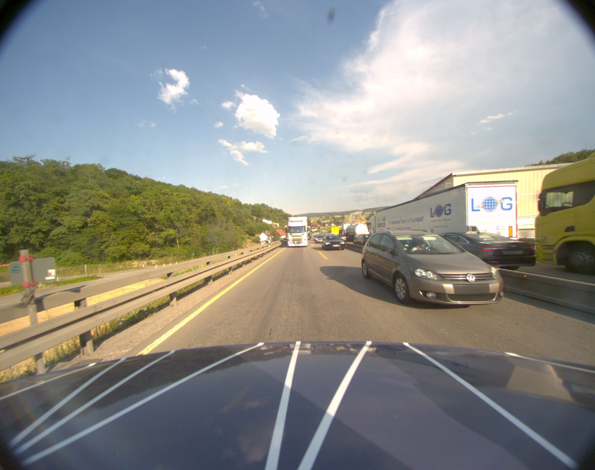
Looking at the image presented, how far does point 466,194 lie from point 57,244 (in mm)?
88488

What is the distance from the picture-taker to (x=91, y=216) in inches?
2241

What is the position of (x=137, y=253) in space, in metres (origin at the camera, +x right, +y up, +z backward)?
(-55.14, -5.35, -71.31)

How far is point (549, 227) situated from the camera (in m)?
7.33

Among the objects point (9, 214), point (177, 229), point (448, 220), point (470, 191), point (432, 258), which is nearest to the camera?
point (432, 258)

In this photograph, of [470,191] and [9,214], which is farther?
[9,214]

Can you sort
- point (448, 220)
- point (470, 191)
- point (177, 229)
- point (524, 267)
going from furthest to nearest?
point (177, 229), point (448, 220), point (470, 191), point (524, 267)

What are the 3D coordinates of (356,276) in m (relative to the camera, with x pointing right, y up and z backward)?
(2.23, -1.50, -8.03)

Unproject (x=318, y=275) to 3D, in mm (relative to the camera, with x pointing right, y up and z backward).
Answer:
(785, -1532, -8435)

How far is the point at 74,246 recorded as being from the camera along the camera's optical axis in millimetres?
58381

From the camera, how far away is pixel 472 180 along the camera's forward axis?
88.4 feet

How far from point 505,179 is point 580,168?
90.4 ft

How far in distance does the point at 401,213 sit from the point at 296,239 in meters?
12.6

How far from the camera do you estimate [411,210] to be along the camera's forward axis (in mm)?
16345

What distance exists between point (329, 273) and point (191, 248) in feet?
252

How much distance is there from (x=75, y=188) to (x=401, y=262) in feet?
284

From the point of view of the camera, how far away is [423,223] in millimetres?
14672

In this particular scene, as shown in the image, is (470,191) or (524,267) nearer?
(524,267)

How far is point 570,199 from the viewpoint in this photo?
6729 millimetres

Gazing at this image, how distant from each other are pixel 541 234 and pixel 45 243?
97694mm

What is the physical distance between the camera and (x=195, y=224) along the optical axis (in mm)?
78978

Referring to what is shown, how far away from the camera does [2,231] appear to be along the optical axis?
5171 centimetres

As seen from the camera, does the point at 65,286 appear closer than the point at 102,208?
Yes
